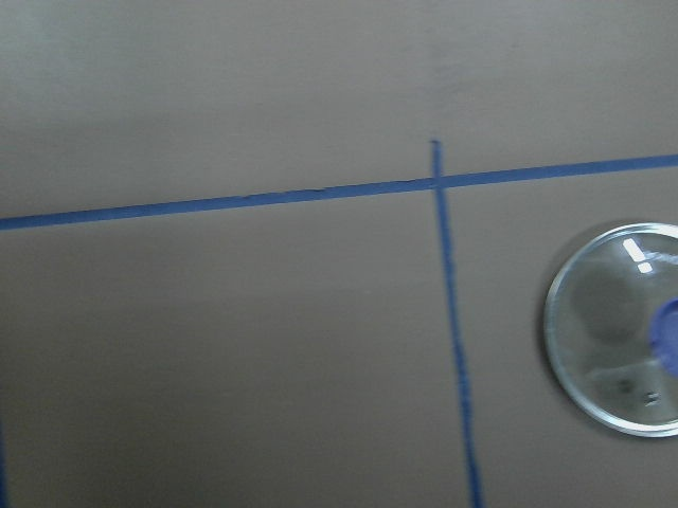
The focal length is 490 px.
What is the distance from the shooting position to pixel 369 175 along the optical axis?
1.369 feet

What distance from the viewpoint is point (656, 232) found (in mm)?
410

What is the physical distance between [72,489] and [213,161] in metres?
0.302

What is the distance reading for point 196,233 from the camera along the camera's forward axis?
1.374 feet

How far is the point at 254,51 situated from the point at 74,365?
1.013 feet

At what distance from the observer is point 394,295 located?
16.29 inches

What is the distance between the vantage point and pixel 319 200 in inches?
16.44

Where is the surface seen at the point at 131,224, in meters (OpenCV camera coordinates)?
(-0.177, -0.027, 0.420)

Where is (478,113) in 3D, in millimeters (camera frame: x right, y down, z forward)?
(117, -121, 417)

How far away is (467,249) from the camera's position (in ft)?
1.356

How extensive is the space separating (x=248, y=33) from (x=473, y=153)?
8.58 inches

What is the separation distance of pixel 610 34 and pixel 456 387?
327 mm

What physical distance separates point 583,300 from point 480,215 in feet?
0.362

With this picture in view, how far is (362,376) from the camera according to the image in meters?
0.412

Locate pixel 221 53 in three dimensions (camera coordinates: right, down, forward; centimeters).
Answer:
(-10.1, -17.5, 42.3)

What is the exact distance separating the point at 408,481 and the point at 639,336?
22.6 cm

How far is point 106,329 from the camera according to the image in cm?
41.8

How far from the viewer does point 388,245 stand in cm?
41.5
